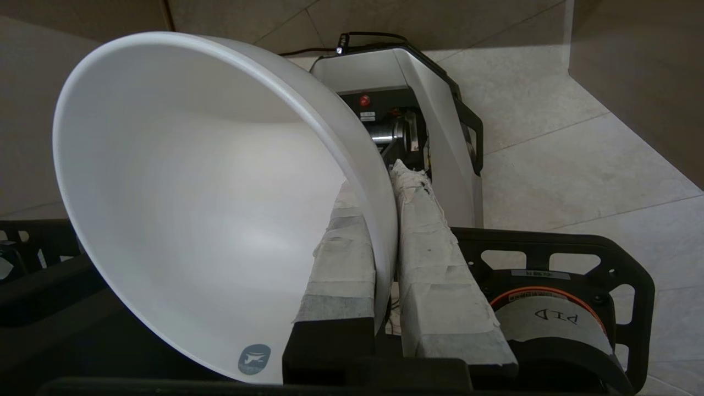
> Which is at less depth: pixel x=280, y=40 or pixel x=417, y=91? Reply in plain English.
Pixel x=417, y=91 sits closer.
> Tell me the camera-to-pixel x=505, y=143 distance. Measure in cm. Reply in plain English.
Depth: 116cm.
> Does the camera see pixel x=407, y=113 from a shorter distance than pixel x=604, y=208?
yes
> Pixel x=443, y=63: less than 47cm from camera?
no
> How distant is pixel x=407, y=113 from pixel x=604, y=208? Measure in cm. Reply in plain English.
Estimated: 74cm.
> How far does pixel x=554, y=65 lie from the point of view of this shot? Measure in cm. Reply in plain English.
It's 101cm away.
